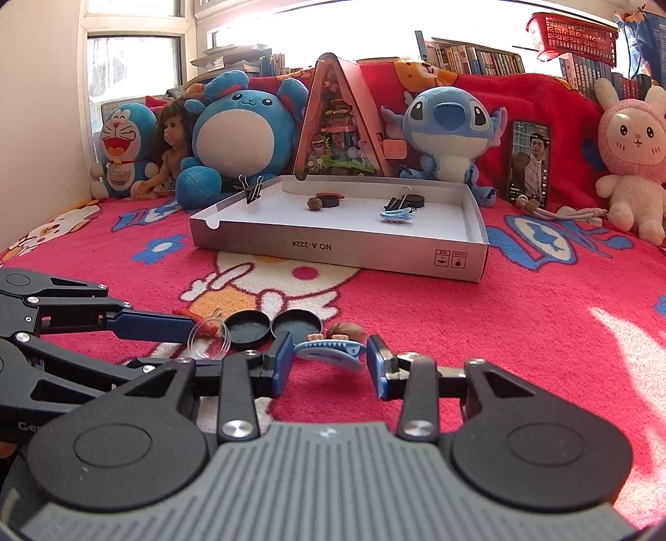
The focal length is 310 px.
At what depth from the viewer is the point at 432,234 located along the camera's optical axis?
1.088 ft

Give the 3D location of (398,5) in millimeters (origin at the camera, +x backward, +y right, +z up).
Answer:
(-571, 178, 668)

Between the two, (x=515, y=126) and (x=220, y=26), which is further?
(x=220, y=26)

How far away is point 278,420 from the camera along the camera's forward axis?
0.140 m

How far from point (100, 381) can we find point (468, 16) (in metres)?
0.869

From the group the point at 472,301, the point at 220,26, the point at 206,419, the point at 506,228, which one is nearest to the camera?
the point at 206,419

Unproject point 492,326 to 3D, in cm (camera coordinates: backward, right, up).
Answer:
(-19.1, 11.3, -4.2)

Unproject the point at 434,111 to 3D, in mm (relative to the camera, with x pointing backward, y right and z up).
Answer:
(-399, 155, 227)

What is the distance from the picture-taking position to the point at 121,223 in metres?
0.442

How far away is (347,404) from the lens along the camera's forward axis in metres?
0.149

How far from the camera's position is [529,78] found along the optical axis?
1.321 ft

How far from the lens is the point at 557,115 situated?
1.300 feet

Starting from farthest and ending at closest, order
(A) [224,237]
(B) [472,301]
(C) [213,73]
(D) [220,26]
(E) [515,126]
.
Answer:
(D) [220,26] > (C) [213,73] > (E) [515,126] > (A) [224,237] > (B) [472,301]

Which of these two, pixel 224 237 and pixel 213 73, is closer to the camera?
pixel 224 237

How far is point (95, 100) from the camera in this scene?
57.8 centimetres

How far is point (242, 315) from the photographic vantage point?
0.684 ft

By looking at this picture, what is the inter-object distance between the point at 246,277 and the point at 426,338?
15.9 centimetres

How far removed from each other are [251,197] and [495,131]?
408mm

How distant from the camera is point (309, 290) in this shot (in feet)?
0.800

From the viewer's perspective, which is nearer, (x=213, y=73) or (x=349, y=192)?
(x=349, y=192)

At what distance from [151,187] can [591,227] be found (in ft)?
2.732

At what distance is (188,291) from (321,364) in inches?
5.62

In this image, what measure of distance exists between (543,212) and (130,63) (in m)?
1.091
